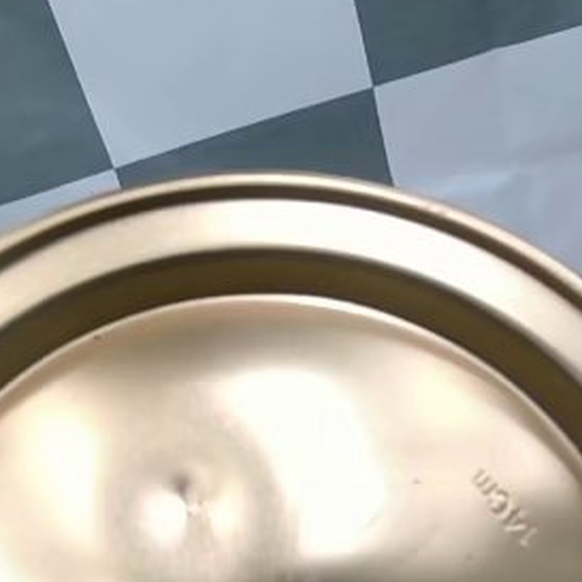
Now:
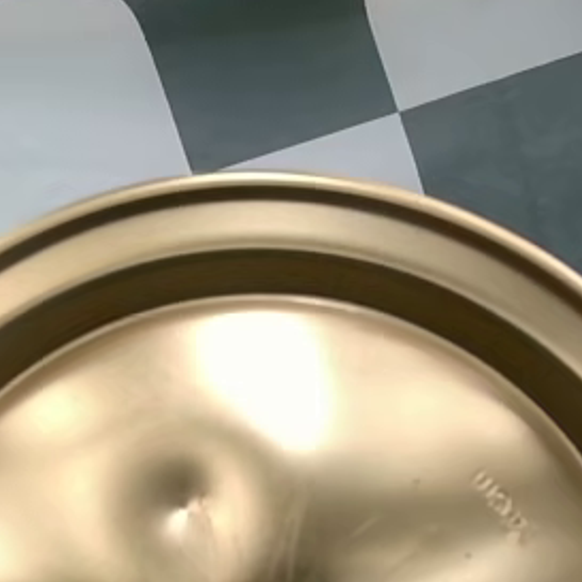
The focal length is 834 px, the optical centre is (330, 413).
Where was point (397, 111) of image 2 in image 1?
out of view
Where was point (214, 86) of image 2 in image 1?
out of view
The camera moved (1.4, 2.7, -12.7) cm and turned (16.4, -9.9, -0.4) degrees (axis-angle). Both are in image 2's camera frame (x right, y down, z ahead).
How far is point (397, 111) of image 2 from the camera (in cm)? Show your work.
In image 1: out of view, so can't triangulate
Depth ≈ 60.1 cm
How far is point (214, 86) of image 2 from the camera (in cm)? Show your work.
In image 1: out of view, so can't triangulate
Depth ≈ 59.4 cm
